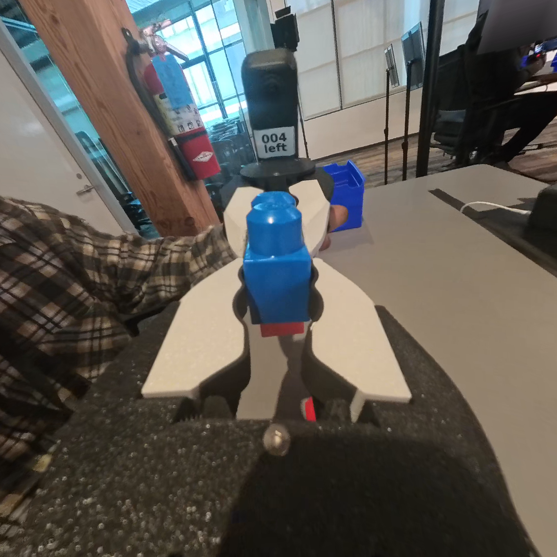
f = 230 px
Operator: What distance is there between the blue tag located at <171, 81> and the spot at <541, 60>? Reply in plain English.
Robot: Measured in 3D, the distance from the blue tag located at <171, 81> to the spot at <541, 60> is 97.3 inches.
Operator: The red fire extinguisher located at <197, 150> nearer to the lens than the blue tag located at <171, 81>? Write 1 for yes and 0 for no.
Robot: 0
Operator: From the camera's point of view, is the spot at <57, 538> or the spot at <167, 220> farther away? Reply in plain English.
Robot: Depth comparison of the spot at <167, 220> and the spot at <57, 538>: the farther is the spot at <167, 220>.
Operator: How far is it from the spot at <167, 220> over to the red fire extinguisher located at <197, 150>? Reply in plain English.
Robot: The real-world distance between the spot at <167, 220> and the red fire extinguisher located at <197, 150> is approximately 10.0 inches.
Operator: From the camera, how far is the spot at <541, 60>? Reply in plain English.
Robot: From the look of it, the spot at <541, 60> is 62.4 inches from the camera.
Operator: Which is the closer of the two, the spot at <438, 302> or the spot at <284, 389>? Reply in plain English.
Robot: In the comparison between the spot at <438, 302> and the spot at <284, 389>, the closer to the camera is the spot at <284, 389>.
